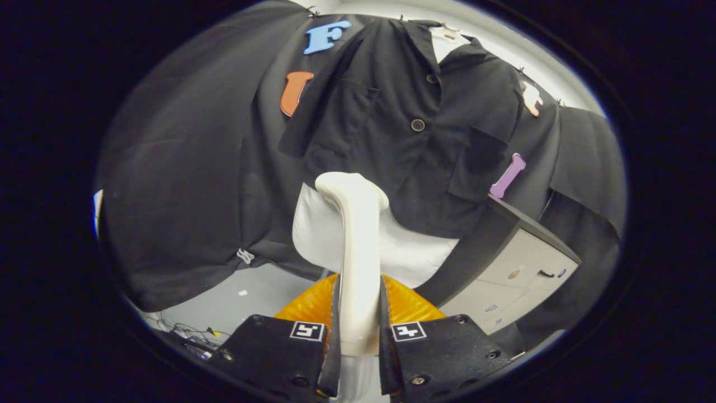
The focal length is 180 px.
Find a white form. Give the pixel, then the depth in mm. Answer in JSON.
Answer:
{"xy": [414, 252], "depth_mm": 330}

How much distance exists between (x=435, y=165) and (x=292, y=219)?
0.953 metres

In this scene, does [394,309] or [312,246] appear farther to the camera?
[312,246]

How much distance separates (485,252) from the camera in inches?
11.18

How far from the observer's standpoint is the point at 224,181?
0.755 meters

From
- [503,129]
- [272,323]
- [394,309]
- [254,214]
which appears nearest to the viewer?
[272,323]

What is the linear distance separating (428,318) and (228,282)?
1.364m

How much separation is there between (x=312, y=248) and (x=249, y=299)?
3.247 feet

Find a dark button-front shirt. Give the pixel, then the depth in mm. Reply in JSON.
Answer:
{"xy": [403, 129], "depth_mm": 269}

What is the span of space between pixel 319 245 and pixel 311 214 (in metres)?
0.072

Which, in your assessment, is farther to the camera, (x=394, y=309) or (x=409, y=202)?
(x=409, y=202)

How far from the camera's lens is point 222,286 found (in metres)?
0.851

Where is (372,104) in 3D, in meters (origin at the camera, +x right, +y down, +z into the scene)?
(0.018, -0.203, 0.263)

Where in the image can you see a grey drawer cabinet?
(520, 280)

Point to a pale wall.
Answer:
(503, 33)

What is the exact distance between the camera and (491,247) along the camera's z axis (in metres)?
0.275

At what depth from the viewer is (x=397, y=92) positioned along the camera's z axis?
251 millimetres

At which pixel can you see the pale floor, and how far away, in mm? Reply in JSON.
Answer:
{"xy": [262, 291], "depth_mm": 979}

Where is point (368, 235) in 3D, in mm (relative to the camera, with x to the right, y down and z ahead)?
(5, 24, 142)

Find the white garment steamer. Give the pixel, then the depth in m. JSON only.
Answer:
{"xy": [358, 257], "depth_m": 0.129}

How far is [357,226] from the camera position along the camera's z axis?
14.6cm

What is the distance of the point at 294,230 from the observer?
352 millimetres

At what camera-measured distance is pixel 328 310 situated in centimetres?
8.8
